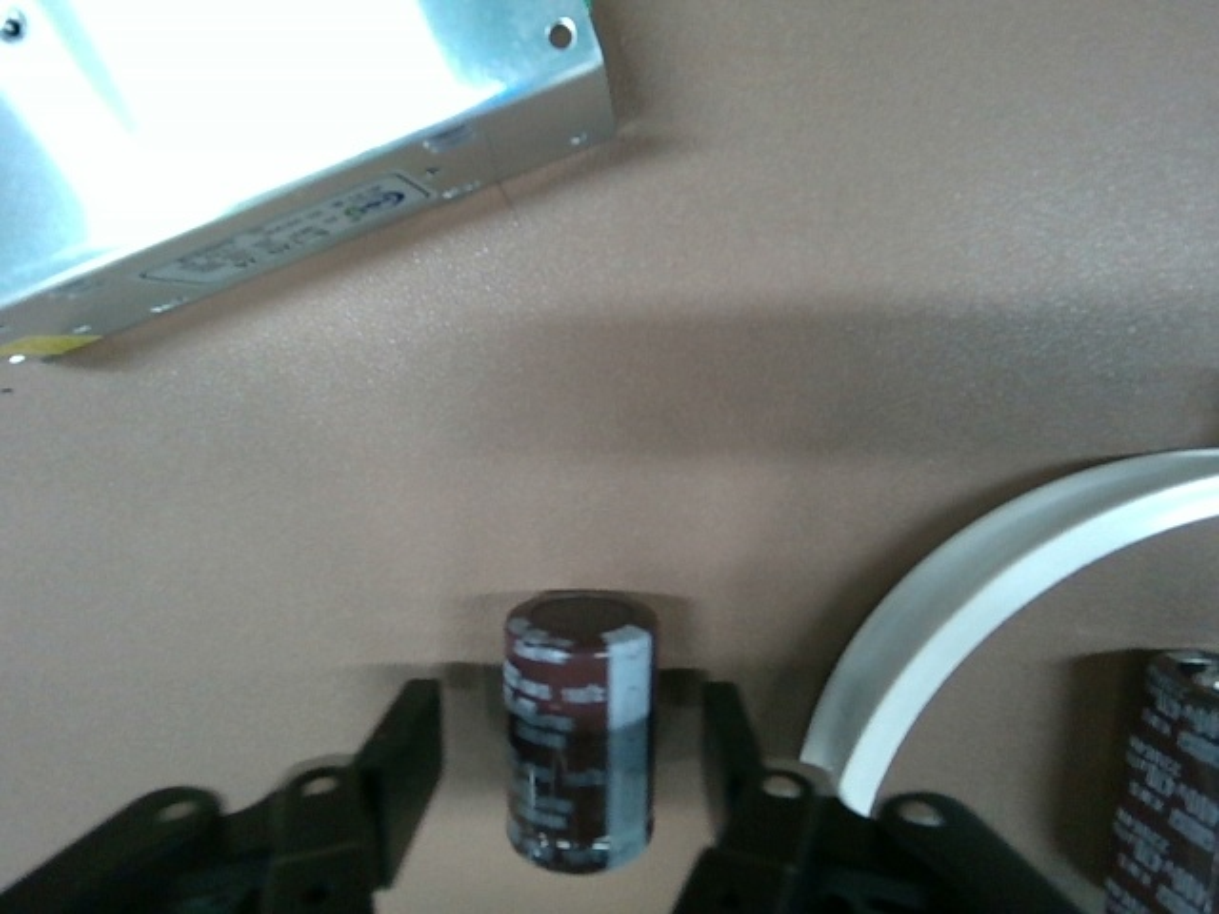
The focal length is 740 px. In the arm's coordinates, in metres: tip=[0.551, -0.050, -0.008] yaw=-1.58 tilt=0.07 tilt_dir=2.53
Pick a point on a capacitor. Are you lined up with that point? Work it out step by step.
Capacitor: at (581, 753)
Going straight down, the gripper lands at: (569, 744)
Error right in the picture ~ 0.006 m
Error up in the picture ~ 0.017 m
Picture right, in the arm's axes = (cos(yaw), sin(yaw)) = (cos(-1.58), sin(-1.58)) = (-0.009, -1.000)
Picture up, in the arm's axes = (-sin(yaw), cos(yaw)) = (1.000, -0.009)
Move = error right * picture right + error up * picture up = 0.006 * (-0.009, -1.000) + 0.017 * (1.000, -0.009) = (0.017, -0.006) m
Goal = tip + move = (0.551, -0.050) + (0.017, -0.006) = (0.568, -0.056) m
Length of the move = sqrt(0.017**2 + (-0.006)**2) = 0.018 m
Lined up (within 0.02 m)? 0.018 < 0.02, so yes
